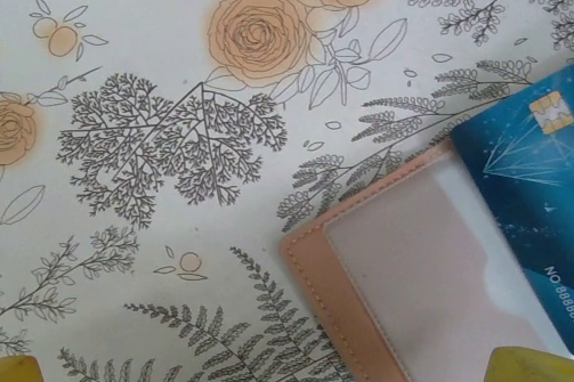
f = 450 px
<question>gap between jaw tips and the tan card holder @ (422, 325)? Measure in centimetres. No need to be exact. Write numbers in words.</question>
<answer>eight centimetres</answer>
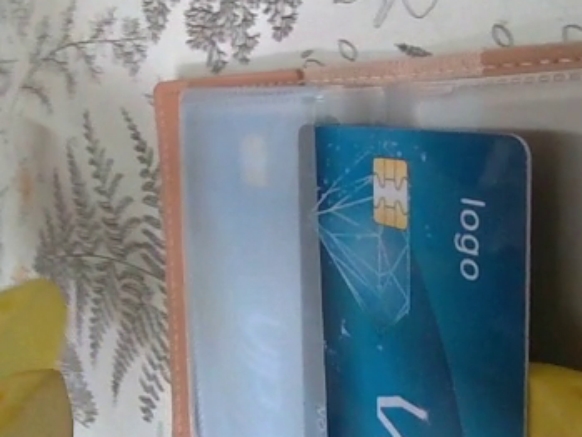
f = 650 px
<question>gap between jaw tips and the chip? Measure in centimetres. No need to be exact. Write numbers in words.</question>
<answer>three centimetres</answer>
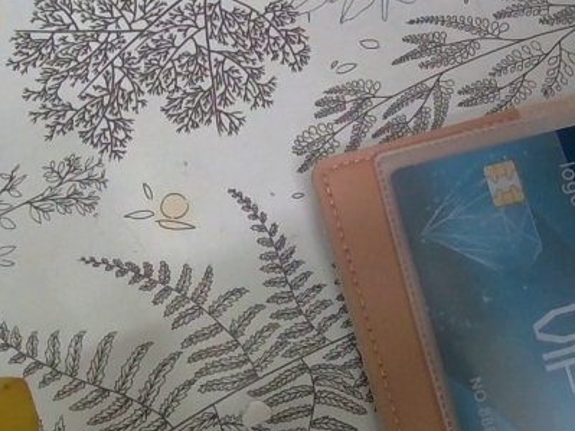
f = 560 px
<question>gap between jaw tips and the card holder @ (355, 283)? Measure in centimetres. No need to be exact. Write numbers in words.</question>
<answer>six centimetres</answer>
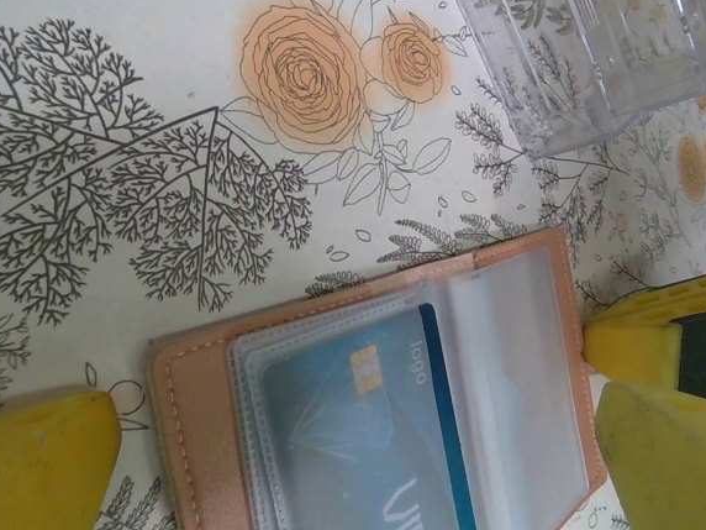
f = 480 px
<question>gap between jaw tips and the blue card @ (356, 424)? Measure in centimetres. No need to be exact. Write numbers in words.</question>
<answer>four centimetres</answer>
